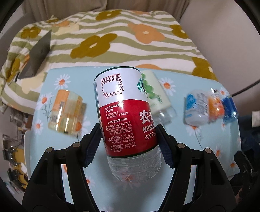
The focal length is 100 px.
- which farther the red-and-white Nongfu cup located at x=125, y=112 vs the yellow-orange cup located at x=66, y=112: yellow-orange cup
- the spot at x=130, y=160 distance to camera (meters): 0.081
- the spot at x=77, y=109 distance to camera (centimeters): 17.9
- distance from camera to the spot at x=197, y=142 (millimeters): 205
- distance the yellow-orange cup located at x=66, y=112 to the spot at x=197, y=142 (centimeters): 31.4
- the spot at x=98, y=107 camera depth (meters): 0.104
